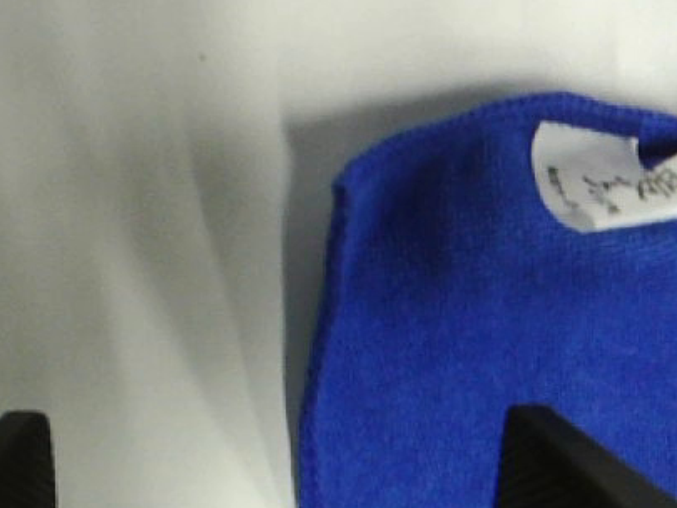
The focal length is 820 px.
Operator: What's the z-distance of the towel seen at (497, 390) from the camera (centimeters)? Digits only.
Robot: 17.7
Operator: how far away is the surface at (174, 233) from the camera in this shot
Answer in centimeters. Digits only.
Robot: 14.2
Operator: Measure the surface at (174, 233) to the surface at (213, 249), straight line. Answer in centimeters. Digits only.
Robot: 0.8
Operator: Find the distance between the surface at (415, 316) and the camera. Answer in centimeters. Digits only.
Robot: 16.4
Operator: Distance of the surface at (624, 166) from the lens (centimeters)? Digits only.
Robot: 16.8
Operator: camera to the surface at (651, 410) distance pls
Answer in centimeters. Digits only.
Robot: 19.6
Operator: 40 centimeters: is the surface at (271, 500) farther than that from the camera? Return a boolean.
Robot: false
Operator: How much is the distance from the surface at (624, 166) to the towel seen at (497, 390) (centimeters)? Digits only.
Robot: 5.2
